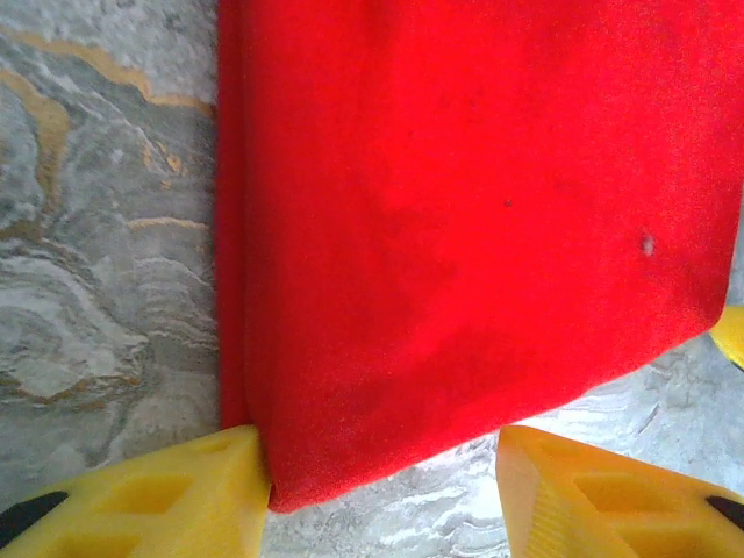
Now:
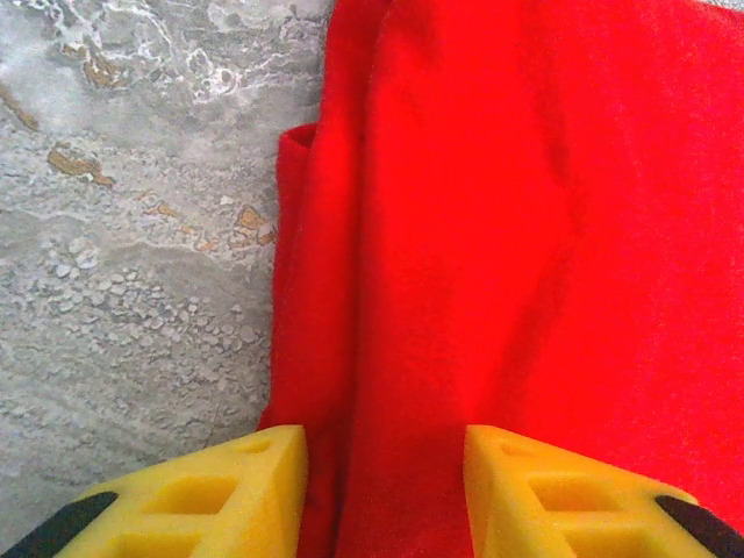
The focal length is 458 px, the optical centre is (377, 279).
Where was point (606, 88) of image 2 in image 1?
out of view
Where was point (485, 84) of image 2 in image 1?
out of view
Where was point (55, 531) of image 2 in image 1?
on the gripper
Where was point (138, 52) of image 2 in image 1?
out of view
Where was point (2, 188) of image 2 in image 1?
out of view
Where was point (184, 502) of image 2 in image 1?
on the gripper
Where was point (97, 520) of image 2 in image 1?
on the gripper
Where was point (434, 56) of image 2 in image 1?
out of view
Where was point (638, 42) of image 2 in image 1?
out of view
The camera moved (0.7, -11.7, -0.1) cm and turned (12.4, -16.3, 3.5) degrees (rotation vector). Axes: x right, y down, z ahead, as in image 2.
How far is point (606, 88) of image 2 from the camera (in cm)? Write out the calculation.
Same point in image 1: out of view, so can't triangulate
Depth ≈ 12.6 cm
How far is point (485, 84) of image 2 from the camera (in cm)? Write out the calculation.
Same point in image 1: out of view, so can't triangulate
Depth ≈ 11.3 cm
